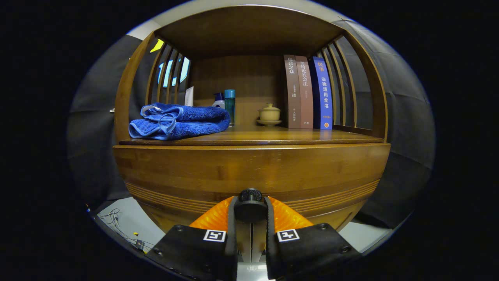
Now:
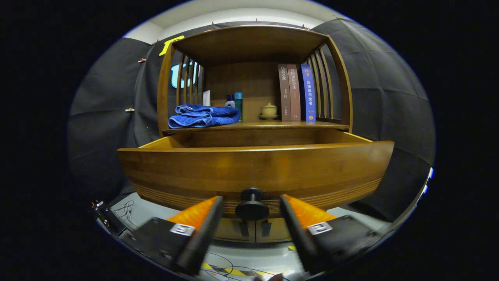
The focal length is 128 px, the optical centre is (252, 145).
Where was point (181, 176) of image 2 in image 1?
moved
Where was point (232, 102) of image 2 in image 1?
[221, 102]
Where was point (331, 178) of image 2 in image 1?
moved
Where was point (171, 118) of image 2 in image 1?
[132, 122]
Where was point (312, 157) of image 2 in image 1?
moved
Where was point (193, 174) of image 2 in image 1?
moved
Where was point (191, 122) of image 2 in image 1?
[150, 130]
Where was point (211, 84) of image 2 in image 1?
[198, 81]
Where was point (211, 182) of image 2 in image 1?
moved
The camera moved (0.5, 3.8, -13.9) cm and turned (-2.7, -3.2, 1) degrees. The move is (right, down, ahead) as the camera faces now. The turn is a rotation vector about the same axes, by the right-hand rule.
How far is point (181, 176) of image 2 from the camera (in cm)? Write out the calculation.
In image 1: it moved, so can't triangulate
Estimated depth ≈ 16.2 cm
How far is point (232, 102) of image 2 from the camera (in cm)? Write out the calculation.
In image 1: (221, 102)
Lens distortion: too large to triangulate
Estimated depth ≈ 54.5 cm
